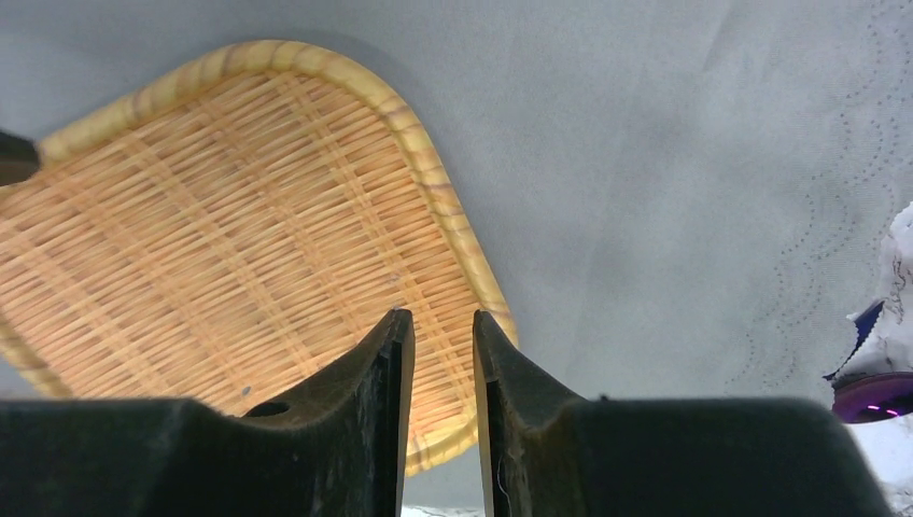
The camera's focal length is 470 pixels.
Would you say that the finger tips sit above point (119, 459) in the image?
Yes.
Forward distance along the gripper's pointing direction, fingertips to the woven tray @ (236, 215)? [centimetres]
The forward offset of the woven tray @ (236, 215) from the gripper's fingertips along the gripper's axis is 5.7 cm.
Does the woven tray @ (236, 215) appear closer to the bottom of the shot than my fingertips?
No.
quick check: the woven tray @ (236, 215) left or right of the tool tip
For alignment with the woven tray @ (236, 215), the direction of travel is left.
